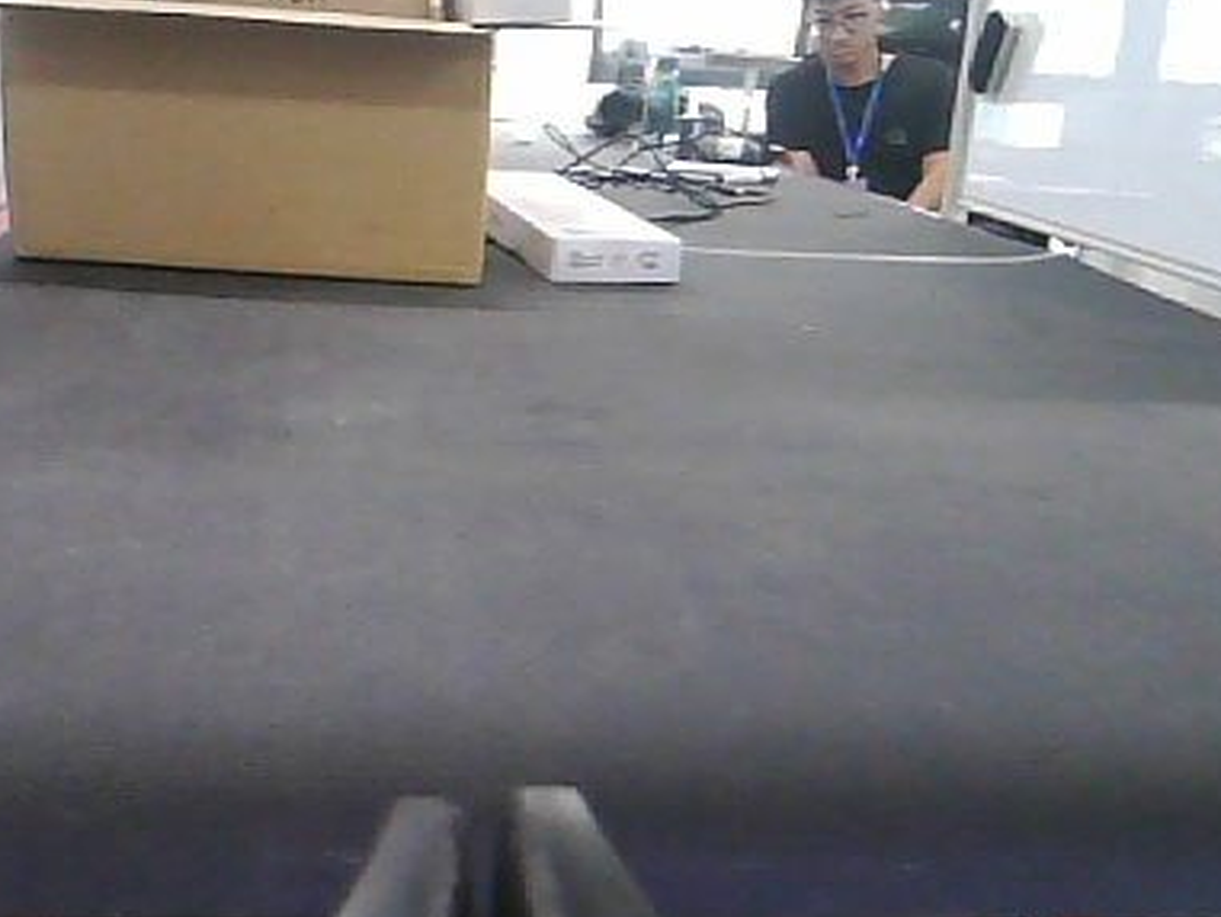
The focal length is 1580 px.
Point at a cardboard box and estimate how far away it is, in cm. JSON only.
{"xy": [200, 139], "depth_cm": 149.7}
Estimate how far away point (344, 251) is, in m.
1.54
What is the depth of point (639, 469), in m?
0.97
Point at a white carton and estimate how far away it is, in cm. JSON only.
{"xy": [559, 222], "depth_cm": 167.5}
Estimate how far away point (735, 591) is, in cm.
77.5
